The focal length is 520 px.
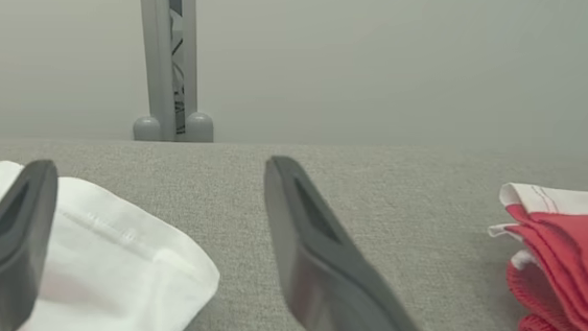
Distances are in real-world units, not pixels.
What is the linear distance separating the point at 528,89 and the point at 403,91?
0.491 ft

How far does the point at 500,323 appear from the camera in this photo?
27.6cm

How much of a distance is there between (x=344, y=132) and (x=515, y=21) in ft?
0.772

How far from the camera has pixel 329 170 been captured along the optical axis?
390mm

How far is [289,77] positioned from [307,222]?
0.617m

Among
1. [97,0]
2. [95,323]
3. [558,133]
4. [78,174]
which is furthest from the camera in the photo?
[558,133]

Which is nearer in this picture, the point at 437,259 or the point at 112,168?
the point at 437,259

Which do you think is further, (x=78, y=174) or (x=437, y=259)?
(x=78, y=174)

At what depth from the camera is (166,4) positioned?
0.622m

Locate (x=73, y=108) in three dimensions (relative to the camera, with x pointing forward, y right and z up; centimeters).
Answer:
(67.6, -30.5, 7.8)

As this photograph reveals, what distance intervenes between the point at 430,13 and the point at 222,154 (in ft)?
1.243

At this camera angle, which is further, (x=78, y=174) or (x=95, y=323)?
(x=78, y=174)

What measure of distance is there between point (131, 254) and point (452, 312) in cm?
15.8

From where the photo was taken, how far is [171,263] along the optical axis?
21.4 centimetres

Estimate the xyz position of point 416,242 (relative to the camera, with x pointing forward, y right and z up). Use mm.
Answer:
(322, 65, -43)

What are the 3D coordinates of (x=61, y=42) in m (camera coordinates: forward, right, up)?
(0.622, -0.300, 0.160)

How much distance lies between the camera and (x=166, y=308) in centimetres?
20.3

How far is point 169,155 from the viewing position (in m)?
0.393

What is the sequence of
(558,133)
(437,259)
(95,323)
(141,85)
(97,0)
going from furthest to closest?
(558,133) > (141,85) > (97,0) > (437,259) > (95,323)

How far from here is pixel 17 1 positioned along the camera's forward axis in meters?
0.584

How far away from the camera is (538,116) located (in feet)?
2.486

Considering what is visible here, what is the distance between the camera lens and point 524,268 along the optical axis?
268mm

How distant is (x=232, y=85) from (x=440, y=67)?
25.8cm
